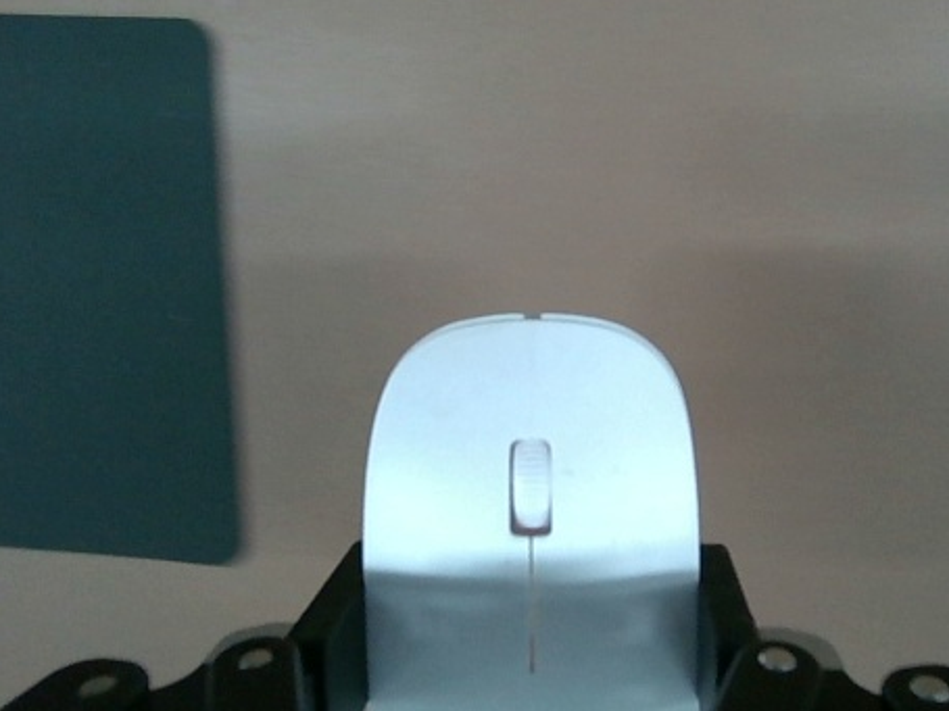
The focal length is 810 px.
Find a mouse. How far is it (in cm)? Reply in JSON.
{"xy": [534, 524], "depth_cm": 13.4}
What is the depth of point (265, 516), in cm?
31.7
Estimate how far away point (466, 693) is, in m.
0.136
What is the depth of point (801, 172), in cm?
27.4
